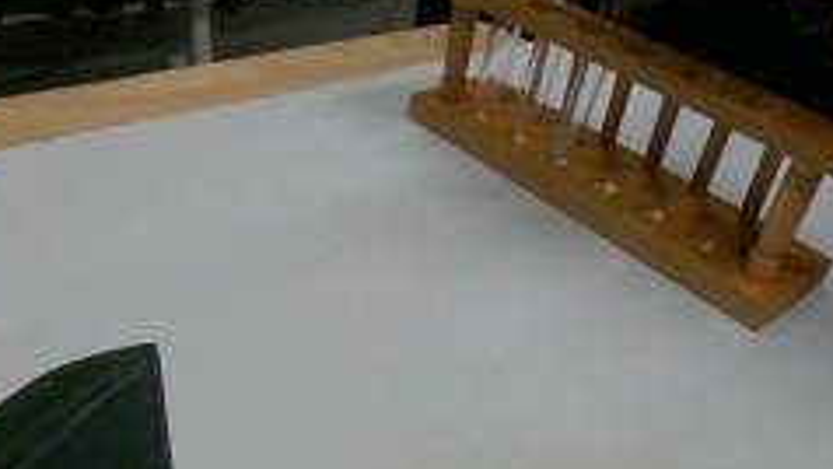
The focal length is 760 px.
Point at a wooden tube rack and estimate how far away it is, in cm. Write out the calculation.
Position in the image: (719, 246)
Edge pixels: (581, 220), (659, 47)
Span in the image = √((659 - 581)² + (220 - 47)²) = 190 px
Real span ≈ 8.8 cm
Distance from the camera = focal length · real span / span in the image = 760 · 8.8 / 190 = 35.2 cm
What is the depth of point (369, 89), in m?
0.48
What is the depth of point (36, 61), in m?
1.77
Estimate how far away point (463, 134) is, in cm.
42.5
